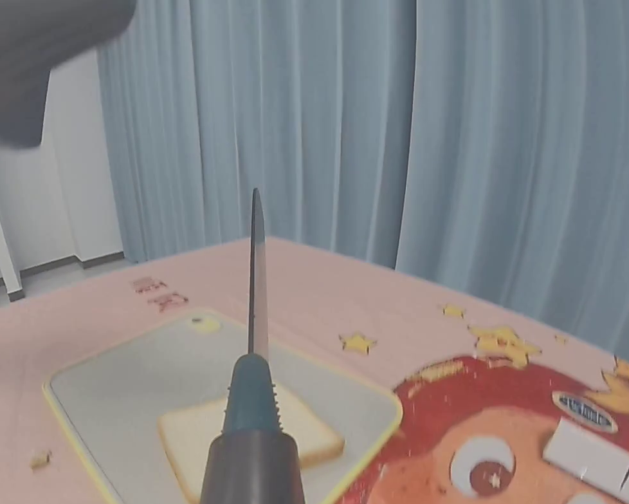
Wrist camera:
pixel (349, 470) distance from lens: 0.17 m
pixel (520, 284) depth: 0.87 m
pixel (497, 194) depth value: 0.85 m
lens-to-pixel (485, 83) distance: 0.80 m
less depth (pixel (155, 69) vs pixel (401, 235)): Pixel (401, 235)
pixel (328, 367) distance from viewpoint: 0.28 m
